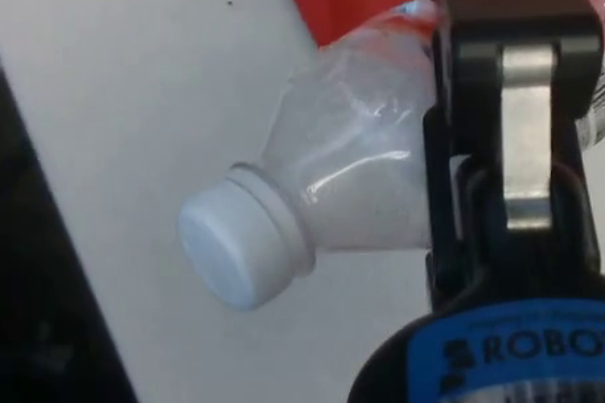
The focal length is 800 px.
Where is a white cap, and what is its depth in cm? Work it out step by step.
Position in the image: (243, 239)
Opposite edges: (208, 189), (279, 291)
Span in pixels = sqrt((279 - 208)^2 + (291 - 189)^2) = 124 px
Actual span: about 3.8 cm
Depth = focal length * actual span / span in pixels = 800 * 3.8 / 124 = 24.5 cm
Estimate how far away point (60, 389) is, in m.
1.690
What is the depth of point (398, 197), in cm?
24.3
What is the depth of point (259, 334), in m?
0.601
